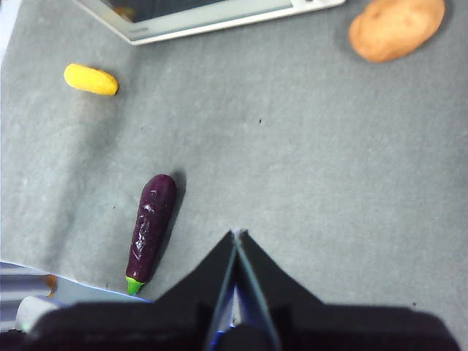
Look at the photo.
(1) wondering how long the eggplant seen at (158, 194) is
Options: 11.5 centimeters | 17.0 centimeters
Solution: 17.0 centimeters
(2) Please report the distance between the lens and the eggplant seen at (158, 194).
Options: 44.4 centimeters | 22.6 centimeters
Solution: 44.4 centimeters
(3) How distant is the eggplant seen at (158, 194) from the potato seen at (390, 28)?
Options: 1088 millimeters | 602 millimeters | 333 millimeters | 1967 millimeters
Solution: 333 millimeters
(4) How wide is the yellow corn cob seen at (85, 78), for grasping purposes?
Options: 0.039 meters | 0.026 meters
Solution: 0.039 meters
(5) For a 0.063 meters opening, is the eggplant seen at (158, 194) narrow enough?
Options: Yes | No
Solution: Yes
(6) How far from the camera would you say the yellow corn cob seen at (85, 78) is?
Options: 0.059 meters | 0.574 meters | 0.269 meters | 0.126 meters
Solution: 0.574 meters
